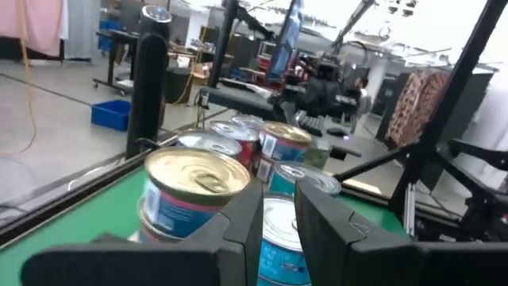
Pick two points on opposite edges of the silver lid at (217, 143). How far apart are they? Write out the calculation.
Real span ≈ 8.7 cm
Endpoints: (178, 135), (241, 148)
Span in the image = √((241 − 178)² + (148 − 135)²) = 64 px
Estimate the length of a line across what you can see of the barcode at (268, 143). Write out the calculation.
Real span ≈ 3.2 cm
Endpoints: (266, 155), (271, 136)
Span in the image = √((271 − 266)² + (155 − 136)²) = 20 px
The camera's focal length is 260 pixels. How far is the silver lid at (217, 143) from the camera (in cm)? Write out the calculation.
Distance from the camera = focal length × real span / span in the image = 260 × 8.7 / 64 = 35.3 cm
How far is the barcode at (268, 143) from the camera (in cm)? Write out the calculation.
Distance from the camera = focal length × real span / span in the image = 260 × 3.2 / 20 = 41.6 cm
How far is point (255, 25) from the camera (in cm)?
130.6
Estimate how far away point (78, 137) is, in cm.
244.9
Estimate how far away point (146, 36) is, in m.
1.072
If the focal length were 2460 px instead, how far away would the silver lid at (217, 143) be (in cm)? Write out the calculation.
Distance from the camera = focal length × real span / span in the image = 2460 × 8.7 / 64 = 334.4 cm
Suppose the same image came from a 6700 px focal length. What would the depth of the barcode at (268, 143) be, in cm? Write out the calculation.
Distance from the camera = focal length × real span / span in the image = 6700 × 3.2 / 20 = 1072.0 cm
